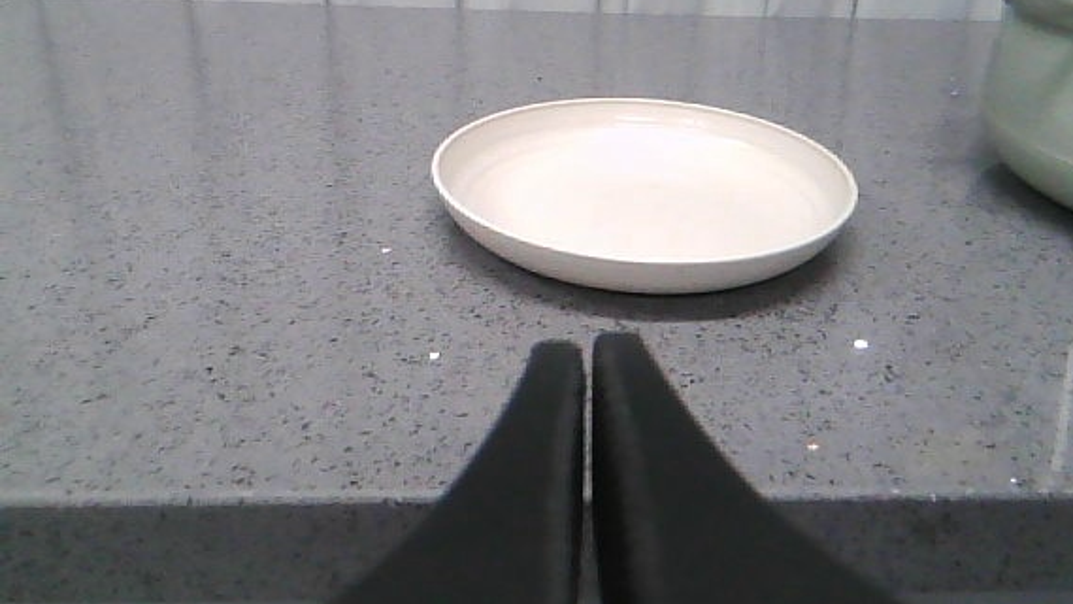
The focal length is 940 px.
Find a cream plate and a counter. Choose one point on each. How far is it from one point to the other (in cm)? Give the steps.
Cream plate: at (642, 195), depth ≈ 46.6 cm
Counter: at (229, 242), depth ≈ 41.9 cm
Offset in the image plane ≈ 18.8 cm
Depth offset = 46.6 - 41.9 = 4.7 cm
Total distance = sqrt(offset in the image plane^2 + depth offset^2) = sqrt(18.8^2 + 4.7^2) = 19.4 cm
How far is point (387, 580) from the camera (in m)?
0.069
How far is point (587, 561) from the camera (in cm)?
23.7
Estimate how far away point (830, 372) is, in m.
0.340
